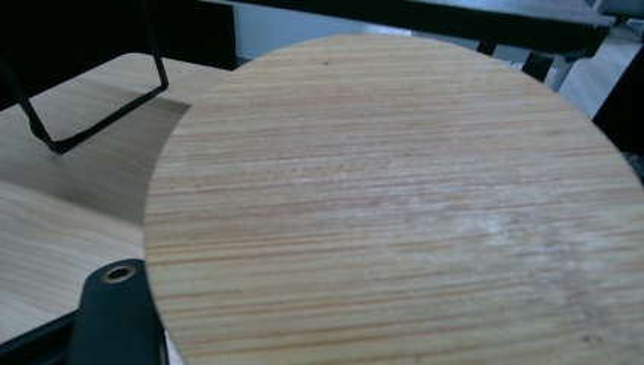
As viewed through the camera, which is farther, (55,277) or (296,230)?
(55,277)

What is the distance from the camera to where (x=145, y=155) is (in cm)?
37.0

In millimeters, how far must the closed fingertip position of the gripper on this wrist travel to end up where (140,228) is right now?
249

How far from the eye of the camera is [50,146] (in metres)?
0.36

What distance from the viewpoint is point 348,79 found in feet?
0.25

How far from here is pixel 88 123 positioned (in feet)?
1.36

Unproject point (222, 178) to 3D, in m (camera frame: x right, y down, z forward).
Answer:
(-0.019, -0.001, 0.062)

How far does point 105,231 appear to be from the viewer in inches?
11.29

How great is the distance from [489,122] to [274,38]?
189.8cm

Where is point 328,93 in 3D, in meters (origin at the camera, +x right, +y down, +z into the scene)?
(0.002, -0.020, 0.074)

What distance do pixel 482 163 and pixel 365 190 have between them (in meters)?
0.03

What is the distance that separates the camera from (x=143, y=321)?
0.06m

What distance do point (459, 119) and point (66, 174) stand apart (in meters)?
0.40

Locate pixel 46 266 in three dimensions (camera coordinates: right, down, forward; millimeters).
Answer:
(-216, 66, 258)

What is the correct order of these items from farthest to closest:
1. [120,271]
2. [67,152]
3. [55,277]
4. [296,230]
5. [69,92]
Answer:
[69,92]
[67,152]
[55,277]
[120,271]
[296,230]

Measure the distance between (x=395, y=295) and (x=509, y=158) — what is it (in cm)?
3.8

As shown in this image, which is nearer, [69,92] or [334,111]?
[334,111]

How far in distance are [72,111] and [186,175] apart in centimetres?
49.1

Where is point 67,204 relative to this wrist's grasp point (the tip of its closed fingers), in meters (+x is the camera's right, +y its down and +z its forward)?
(-0.248, 0.013, 0.197)

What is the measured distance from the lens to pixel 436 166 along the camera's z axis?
0.214 ft

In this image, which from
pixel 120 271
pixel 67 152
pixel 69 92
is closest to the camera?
pixel 120 271

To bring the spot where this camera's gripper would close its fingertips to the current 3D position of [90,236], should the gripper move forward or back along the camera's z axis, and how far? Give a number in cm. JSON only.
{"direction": "forward", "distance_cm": 17.0}

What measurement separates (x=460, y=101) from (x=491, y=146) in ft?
0.04

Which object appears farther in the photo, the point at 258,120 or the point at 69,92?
the point at 69,92

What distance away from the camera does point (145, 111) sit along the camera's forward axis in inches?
17.40

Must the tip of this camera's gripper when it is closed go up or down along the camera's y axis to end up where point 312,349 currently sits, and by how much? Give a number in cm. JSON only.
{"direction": "down", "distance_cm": 1.7}

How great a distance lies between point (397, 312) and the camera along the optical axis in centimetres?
5.1
